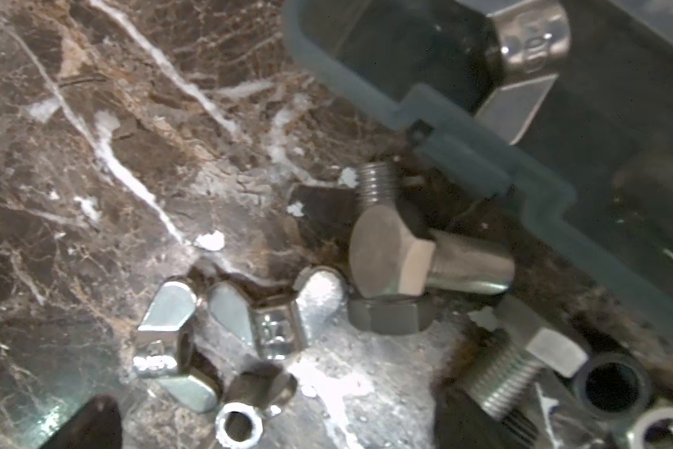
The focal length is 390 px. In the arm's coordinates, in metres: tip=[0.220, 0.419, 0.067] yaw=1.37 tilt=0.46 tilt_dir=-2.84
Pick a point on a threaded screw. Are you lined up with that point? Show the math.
Threaded screw: pixel (377, 175)
Where the gripper would land: (300, 345)
Error right in the picture ≈ 0.025 m
Error up in the picture ≈ 0.054 m
Picture right, in the arm's axes = (cos(yaw), sin(yaw)) = (cos(1.37), sin(1.37)) = (0.199, 0.980)
Picture up, in the arm's axes = (-sin(yaw), cos(yaw)) = (-0.980, 0.199)
Move = error right × picture right + error up × picture up = 0.025 × (0.199, 0.980) + 0.054 × (-0.980, 0.199) = (-0.048, 0.035) m
Target = tip + move = (0.220, 0.419) + (-0.048, 0.035) = (0.172, 0.454) m
Distance to move = √((-0.048)² + 0.035²) = 0.059 m
Lined up (within 0.02 m)? 0.059 ≥ 0.02, so no
